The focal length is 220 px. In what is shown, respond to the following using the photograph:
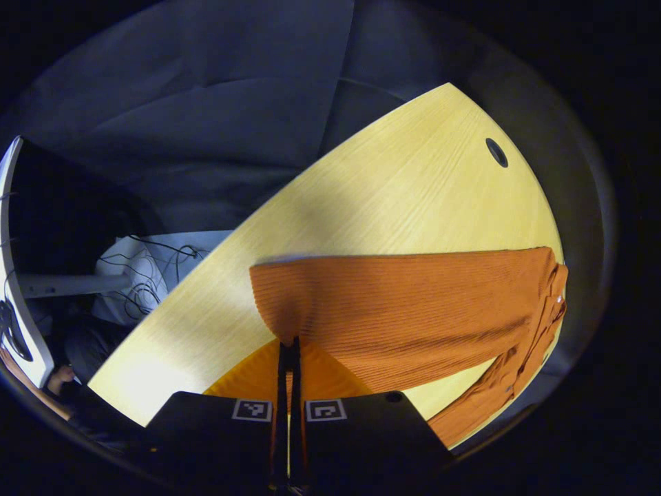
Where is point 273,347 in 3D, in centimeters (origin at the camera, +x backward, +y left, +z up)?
(-11.6, 3.2, -6.8)

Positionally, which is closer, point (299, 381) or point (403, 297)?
point (299, 381)

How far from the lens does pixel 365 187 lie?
0.155 meters

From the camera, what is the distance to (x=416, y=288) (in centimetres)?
15.8

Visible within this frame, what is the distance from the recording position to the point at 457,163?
7.42 inches

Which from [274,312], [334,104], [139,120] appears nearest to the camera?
[274,312]

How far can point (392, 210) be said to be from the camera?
6.27 inches

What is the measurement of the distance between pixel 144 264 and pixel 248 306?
2.923 feet

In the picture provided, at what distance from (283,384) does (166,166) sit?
26.78 inches

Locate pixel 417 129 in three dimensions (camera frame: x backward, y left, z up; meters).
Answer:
(-0.179, -0.093, 0.133)

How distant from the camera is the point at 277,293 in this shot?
0.129 m

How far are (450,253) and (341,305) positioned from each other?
0.354ft

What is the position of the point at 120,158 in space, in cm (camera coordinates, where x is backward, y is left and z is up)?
(-33.2, 53.5, 28.3)

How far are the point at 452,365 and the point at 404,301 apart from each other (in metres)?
0.113

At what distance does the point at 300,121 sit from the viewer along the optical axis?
433mm

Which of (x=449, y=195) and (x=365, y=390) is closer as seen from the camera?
(x=365, y=390)

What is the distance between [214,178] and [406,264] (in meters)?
0.614

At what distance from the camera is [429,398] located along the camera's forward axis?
163 mm

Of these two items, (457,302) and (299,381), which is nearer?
(299,381)

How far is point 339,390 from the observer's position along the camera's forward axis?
0.257 ft

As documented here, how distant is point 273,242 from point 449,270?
14.5 cm

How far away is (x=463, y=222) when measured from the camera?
180 mm

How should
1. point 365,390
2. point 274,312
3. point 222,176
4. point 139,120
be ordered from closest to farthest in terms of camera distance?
point 365,390, point 274,312, point 139,120, point 222,176
